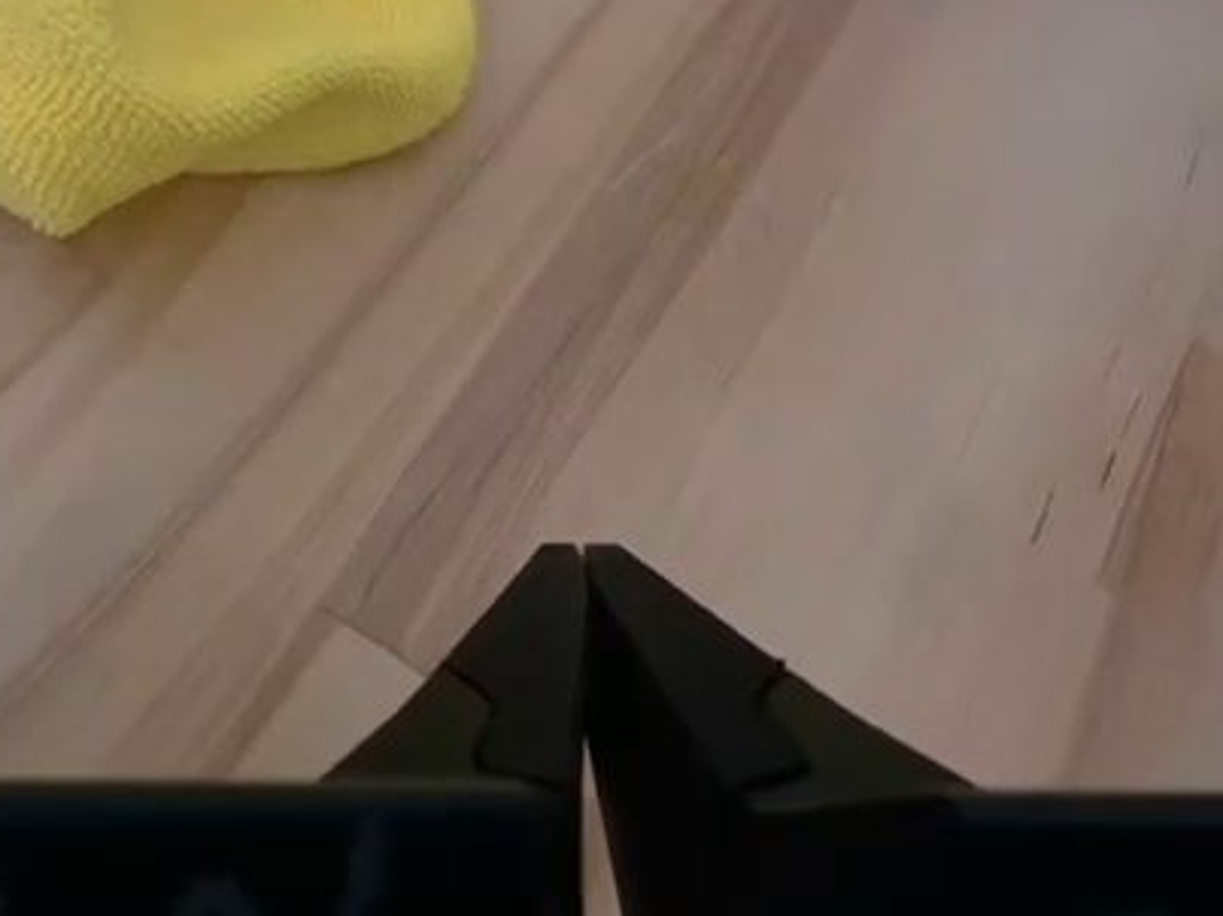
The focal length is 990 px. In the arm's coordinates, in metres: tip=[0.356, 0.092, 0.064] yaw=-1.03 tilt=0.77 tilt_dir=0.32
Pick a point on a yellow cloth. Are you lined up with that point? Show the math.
Yellow cloth: pixel (174, 25)
Spot straight below the gripper: (480, 692)
Gap right in the picture ~ -0.061 m
Gap up in the picture ~ 0.104 m
Picture right, in the arm's axes = (cos(yaw), sin(yaw)) = (cos(-1.03), sin(-1.03)) = (0.515, -0.857)
Picture up, in the arm's axes = (-sin(yaw), cos(yaw)) = (0.857, 0.515)
Move = gap right * picture right + gap up * picture up = -0.061 * (0.515, -0.857) + 0.104 * (0.857, 0.515) = (0.058, 0.106) m
Goal = tip + move = (0.356, 0.092) + (0.058, 0.106) = (0.414, 0.198) m
Distance to move = sqrt(0.058**2 + 0.106**2) = 0.121 m
Lined up (within 0.02 m)? 0.121 >= 0.02, so no
